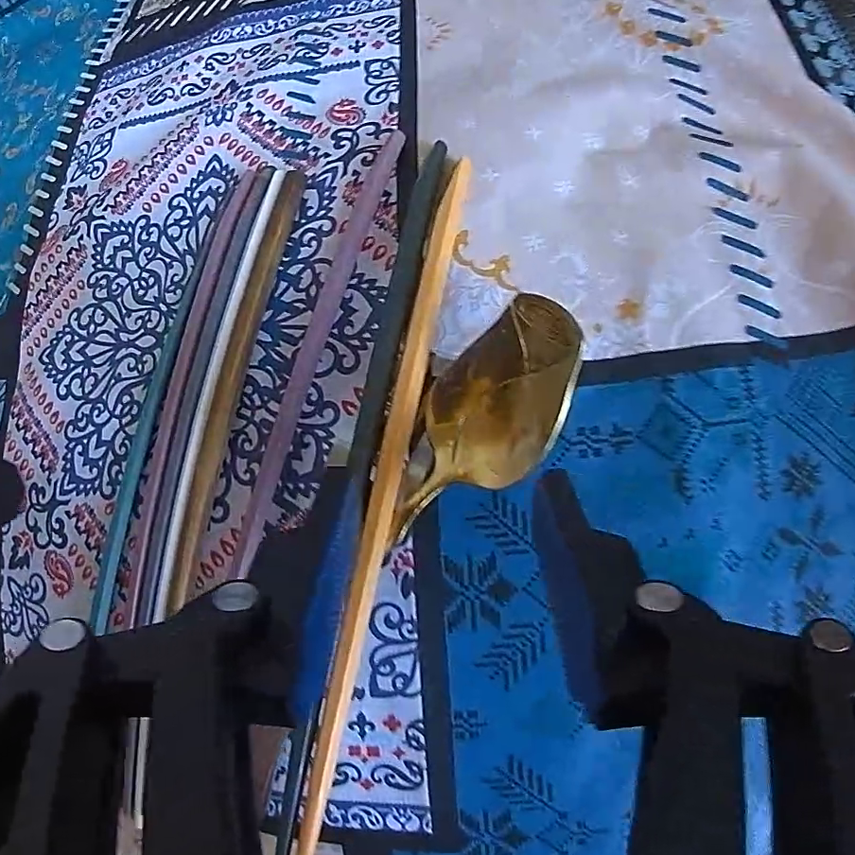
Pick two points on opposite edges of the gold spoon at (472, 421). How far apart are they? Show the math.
Actual size: about 3.0 cm
Edge pixels: (433, 383), (526, 473)
Size in pixels = sqrt((526 - 433)^2 + (473 - 383)^2) = 129 px
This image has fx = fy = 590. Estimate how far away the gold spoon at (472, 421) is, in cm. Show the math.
Distance = focal length * actual size / size in pixels = 590 * 3.0 / 129 = 13.7 cm
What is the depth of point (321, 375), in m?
0.170
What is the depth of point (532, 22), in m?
0.205
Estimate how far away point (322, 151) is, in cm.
19.7
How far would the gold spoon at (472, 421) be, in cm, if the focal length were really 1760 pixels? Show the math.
Distance = focal length * actual size / size in pixels = 1760 * 3.0 / 129 = 40.9 cm
